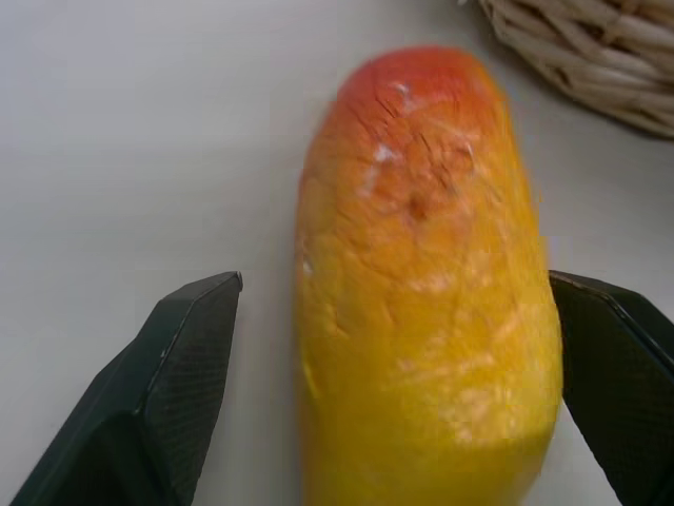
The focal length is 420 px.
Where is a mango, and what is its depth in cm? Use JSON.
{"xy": [429, 339], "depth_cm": 6.2}
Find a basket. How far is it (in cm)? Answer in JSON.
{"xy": [605, 52], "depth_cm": 11.6}
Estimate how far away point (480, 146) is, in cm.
7.5
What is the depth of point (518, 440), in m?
0.061
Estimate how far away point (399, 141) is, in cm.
7.5
